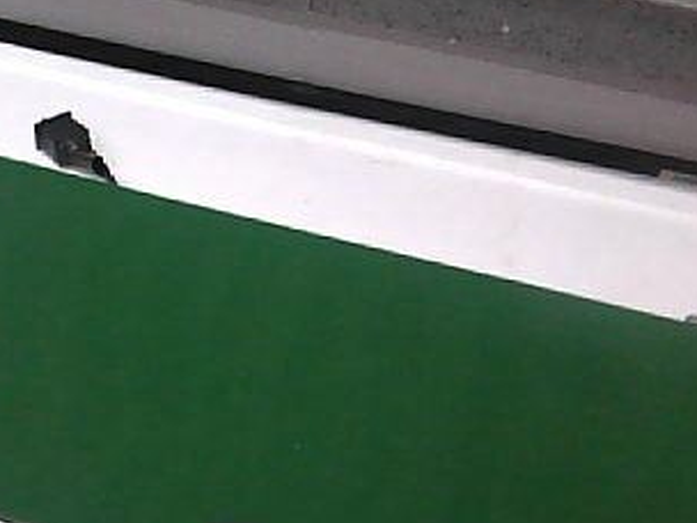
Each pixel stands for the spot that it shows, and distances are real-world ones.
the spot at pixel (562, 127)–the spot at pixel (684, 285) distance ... 10.1 cm
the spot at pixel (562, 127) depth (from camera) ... 57.0 cm
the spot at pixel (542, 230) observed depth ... 53.2 cm
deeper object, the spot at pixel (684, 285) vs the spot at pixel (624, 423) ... the spot at pixel (684, 285)
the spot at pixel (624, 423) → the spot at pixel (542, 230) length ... 18.4 cm
